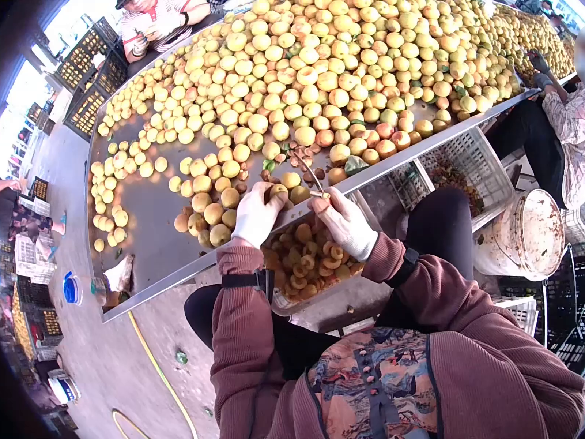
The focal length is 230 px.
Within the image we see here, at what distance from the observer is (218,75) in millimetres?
523

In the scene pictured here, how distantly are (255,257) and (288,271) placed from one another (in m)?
0.288

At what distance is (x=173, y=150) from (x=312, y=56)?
491 millimetres

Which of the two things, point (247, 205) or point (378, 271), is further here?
point (247, 205)

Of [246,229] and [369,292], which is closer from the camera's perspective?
[246,229]

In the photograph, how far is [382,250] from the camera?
1.043 feet

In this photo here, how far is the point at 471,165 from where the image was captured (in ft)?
2.293

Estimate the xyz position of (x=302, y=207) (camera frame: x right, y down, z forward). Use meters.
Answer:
(0.018, -0.022, 0.433)

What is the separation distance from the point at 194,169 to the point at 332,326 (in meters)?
0.707

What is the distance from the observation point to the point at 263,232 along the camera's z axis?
0.381 m

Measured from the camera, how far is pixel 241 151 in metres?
0.524

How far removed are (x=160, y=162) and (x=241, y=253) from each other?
1.461 feet

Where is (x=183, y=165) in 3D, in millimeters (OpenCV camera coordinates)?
(-293, -139, 537)

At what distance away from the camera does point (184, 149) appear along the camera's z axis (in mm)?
599

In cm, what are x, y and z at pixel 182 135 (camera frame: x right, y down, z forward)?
(-32.4, -23.6, 56.5)

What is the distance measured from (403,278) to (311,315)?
565 mm

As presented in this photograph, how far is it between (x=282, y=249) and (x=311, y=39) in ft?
1.974

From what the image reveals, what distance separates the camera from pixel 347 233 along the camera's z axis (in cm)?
32.2

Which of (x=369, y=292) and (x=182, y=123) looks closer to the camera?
(x=182, y=123)

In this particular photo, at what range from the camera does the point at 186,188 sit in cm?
51.8

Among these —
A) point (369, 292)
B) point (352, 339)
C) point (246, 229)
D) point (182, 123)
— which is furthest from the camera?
point (369, 292)

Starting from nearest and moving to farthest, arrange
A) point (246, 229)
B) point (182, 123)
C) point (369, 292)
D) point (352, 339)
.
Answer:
point (352, 339) < point (246, 229) < point (182, 123) < point (369, 292)

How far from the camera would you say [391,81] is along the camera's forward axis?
476mm
